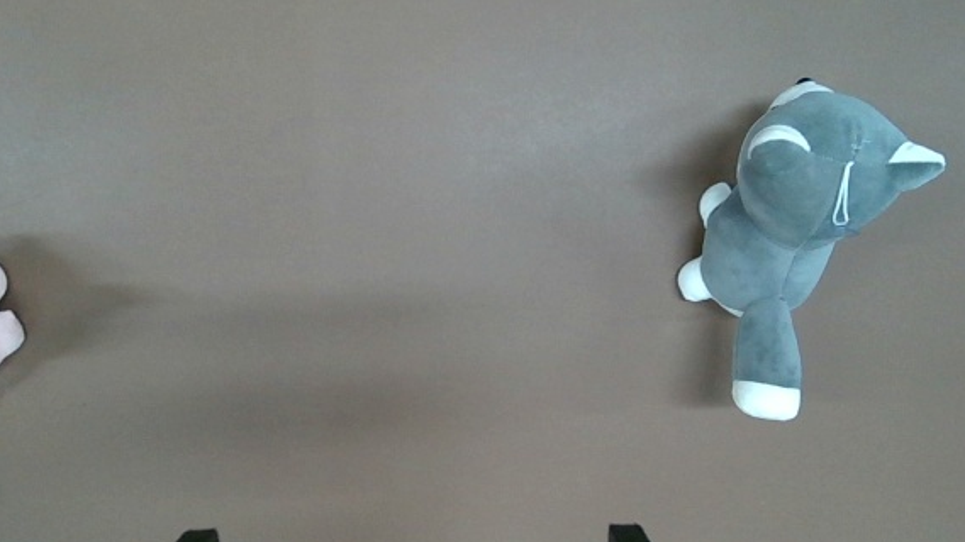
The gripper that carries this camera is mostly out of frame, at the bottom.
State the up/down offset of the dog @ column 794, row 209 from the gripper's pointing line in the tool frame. Up: 3.4 inches.
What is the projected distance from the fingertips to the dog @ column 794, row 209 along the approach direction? 12.9 inches.
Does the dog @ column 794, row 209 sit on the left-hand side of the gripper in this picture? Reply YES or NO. NO.
